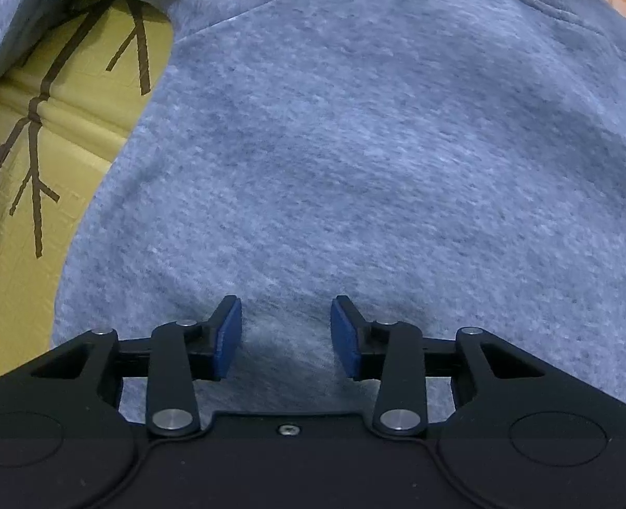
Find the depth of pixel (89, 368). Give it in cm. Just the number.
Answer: 6.7
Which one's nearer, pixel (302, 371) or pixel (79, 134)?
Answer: pixel (302, 371)
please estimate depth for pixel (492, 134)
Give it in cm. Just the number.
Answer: 16.4
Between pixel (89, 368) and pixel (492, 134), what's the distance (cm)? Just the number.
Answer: 18.1
